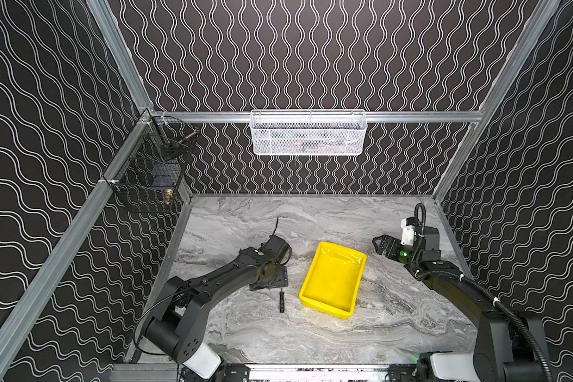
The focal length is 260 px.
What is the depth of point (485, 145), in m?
0.956
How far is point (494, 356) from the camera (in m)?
0.436
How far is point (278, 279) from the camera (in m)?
0.813
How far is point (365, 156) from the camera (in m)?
1.114
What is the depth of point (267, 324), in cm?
86.6
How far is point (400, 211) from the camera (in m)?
1.172
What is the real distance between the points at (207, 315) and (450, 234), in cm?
108.4
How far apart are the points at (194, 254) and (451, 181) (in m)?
1.135
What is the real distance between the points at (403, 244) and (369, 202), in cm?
43.7
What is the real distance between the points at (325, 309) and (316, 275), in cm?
15.9
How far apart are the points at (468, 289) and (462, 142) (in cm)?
73.7
